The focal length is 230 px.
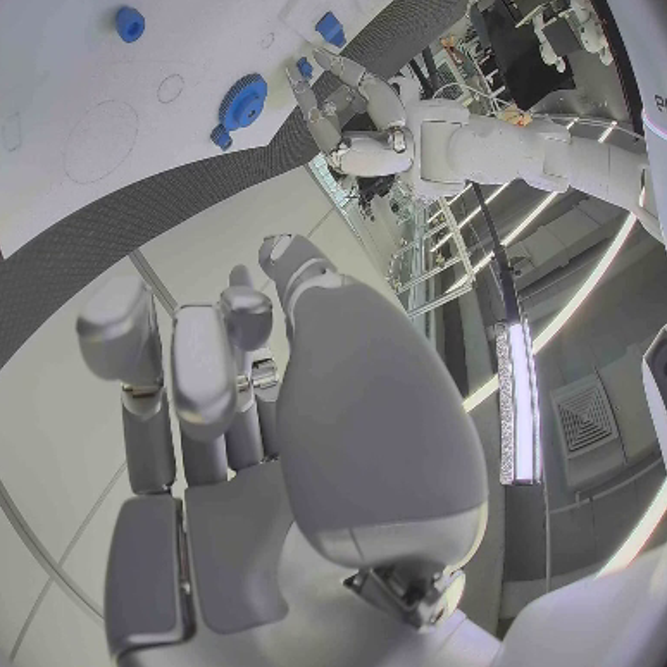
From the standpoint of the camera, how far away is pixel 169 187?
0.22 metres

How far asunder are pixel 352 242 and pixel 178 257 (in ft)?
2.85

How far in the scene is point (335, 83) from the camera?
1.069 ft

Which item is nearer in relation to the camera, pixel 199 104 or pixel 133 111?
pixel 133 111

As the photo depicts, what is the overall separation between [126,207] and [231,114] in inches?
5.71

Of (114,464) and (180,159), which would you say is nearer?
(180,159)

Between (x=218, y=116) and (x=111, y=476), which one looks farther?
(x=111, y=476)

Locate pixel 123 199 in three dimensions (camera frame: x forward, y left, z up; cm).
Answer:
(15.9, 21.5, 11.1)

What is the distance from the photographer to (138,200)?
0.18 metres

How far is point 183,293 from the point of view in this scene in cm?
87.8

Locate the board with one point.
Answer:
(105, 64)

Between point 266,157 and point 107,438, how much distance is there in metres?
1.17

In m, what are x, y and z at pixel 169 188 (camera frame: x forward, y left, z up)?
(0.224, 0.205, 0.148)

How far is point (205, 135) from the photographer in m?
0.20

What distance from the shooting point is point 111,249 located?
19.5cm

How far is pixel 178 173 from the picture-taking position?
0.704 feet

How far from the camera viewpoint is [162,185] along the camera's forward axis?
8.08 inches

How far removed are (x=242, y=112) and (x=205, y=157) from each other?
0.269 ft

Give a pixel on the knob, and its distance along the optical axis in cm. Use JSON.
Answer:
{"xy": [243, 102], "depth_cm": 18.5}
